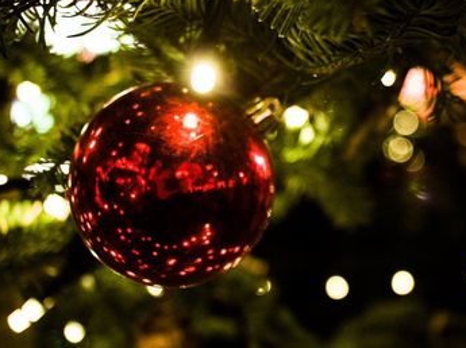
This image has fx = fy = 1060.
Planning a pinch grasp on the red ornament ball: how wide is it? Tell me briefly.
Width-wise, the red ornament ball comes in at 7.0 cm.
